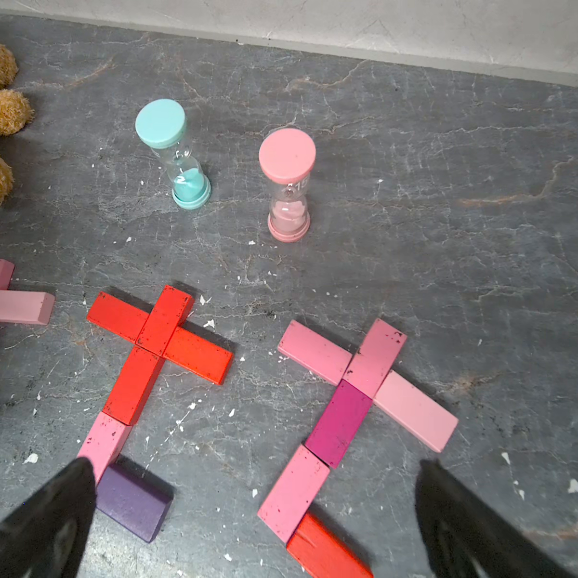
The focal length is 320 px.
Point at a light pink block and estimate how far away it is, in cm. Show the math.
Position in the image: (303, 346)
Edge pixels: (284, 334), (344, 370)
Size in the image = √((344 − 284)² + (370 − 334)²) = 70 px
Actual size ≈ 5.9 cm
Depth = focal length × actual size ÷ size in the image = 320 × 5.9 ÷ 70 = 27.0 cm
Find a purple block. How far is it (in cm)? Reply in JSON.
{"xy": [329, 440], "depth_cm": 26.1}
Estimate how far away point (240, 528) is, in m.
0.260
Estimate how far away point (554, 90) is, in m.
0.356
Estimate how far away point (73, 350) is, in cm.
32.4
